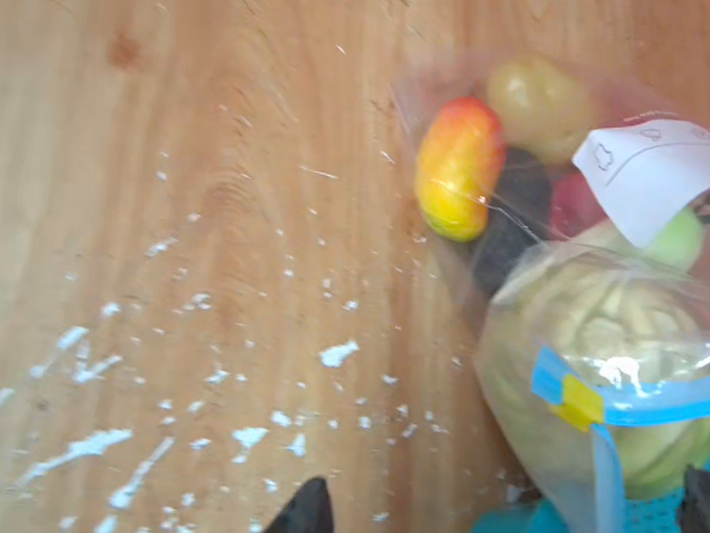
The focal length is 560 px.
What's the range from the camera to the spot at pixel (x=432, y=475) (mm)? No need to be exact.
334mm
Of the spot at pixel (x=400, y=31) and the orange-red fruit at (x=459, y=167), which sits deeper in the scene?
the spot at pixel (x=400, y=31)
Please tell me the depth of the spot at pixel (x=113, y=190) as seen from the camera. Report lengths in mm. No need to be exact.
293mm
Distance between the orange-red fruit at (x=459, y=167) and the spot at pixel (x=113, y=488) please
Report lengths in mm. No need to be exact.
204mm
